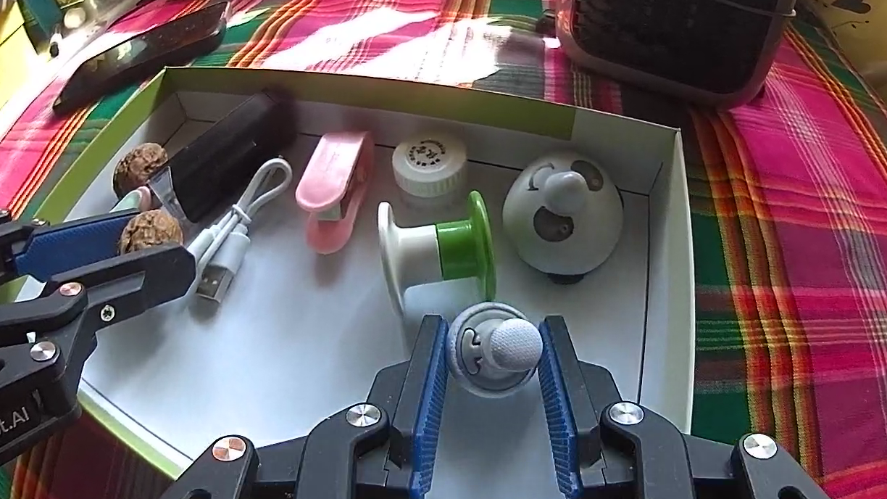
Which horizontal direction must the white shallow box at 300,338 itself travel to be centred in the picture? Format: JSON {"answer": "right"}
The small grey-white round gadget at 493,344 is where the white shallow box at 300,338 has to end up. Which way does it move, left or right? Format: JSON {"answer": "right"}
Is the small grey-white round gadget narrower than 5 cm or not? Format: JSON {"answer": true}
